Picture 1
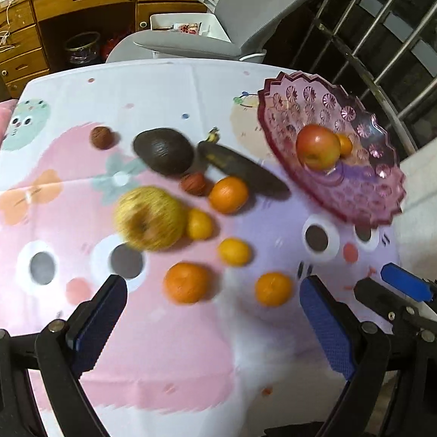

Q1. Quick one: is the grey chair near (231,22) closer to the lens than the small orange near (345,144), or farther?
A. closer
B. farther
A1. B

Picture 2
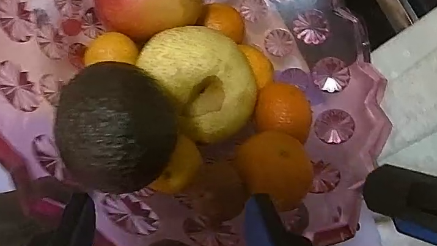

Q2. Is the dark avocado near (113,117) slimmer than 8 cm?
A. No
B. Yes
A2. B

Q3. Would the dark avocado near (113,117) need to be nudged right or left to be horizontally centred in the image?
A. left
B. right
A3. B

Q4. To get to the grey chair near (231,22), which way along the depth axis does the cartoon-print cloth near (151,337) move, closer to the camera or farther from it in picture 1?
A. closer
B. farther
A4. B

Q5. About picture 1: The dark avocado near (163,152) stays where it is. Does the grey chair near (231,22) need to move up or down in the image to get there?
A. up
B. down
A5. B

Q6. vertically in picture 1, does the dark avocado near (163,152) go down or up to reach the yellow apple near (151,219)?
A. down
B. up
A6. A

